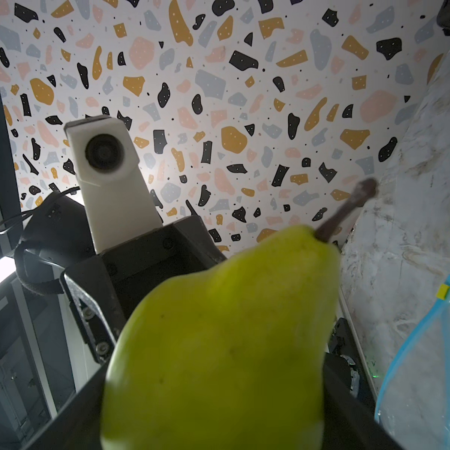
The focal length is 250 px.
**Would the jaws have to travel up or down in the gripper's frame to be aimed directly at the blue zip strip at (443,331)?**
down

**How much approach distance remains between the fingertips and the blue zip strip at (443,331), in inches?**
around 5.4 in

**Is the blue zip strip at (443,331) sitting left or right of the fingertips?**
right

